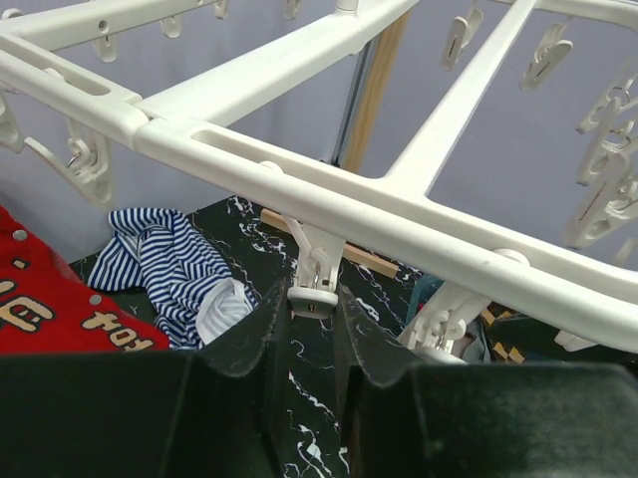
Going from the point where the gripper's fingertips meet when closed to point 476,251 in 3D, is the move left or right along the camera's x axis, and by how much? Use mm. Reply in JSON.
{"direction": "right", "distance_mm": 43}

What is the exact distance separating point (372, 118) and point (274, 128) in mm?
261

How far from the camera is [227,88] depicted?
0.154 m

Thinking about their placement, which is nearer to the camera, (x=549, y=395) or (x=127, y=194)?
(x=549, y=395)

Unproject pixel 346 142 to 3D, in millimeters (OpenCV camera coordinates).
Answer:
(59, -227, 882)

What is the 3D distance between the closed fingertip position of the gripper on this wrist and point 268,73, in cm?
9.6

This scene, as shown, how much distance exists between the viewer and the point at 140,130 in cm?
12.5

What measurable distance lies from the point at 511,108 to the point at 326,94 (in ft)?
1.111

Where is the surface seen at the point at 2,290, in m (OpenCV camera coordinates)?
(-0.323, 0.048, 0.390)

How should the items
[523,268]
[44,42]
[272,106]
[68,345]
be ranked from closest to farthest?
[523,268] → [44,42] → [68,345] → [272,106]

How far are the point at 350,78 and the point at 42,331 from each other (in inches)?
26.31

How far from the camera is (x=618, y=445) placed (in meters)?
0.030

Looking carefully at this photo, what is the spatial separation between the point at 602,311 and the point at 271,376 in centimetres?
8.2

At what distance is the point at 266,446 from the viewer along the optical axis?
0.073 meters

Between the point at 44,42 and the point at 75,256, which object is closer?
the point at 44,42

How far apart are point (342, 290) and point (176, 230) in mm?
523

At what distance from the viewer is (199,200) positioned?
2.351 feet

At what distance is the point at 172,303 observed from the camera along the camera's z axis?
0.544m

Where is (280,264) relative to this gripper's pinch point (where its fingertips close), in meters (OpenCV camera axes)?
(-0.068, 0.019, 0.532)

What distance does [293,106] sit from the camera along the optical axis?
2.360 feet

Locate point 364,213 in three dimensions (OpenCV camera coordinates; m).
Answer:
(0.012, -0.008, 0.109)

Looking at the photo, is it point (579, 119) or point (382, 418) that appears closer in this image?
point (382, 418)

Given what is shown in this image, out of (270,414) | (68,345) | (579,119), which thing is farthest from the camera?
(579,119)

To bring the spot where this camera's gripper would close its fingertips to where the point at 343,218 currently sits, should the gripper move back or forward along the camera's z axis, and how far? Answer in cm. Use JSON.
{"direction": "back", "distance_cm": 3.9}

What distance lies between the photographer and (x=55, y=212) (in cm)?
53.2

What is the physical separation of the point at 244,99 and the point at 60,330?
1.232 ft

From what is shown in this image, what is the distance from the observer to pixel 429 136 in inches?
5.64
